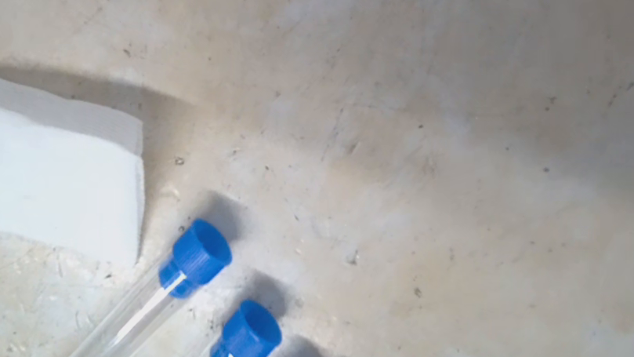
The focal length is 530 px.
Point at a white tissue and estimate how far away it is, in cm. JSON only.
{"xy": [32, 158], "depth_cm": 17.4}
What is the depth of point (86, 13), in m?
0.161
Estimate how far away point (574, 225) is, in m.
0.144
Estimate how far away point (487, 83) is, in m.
0.143
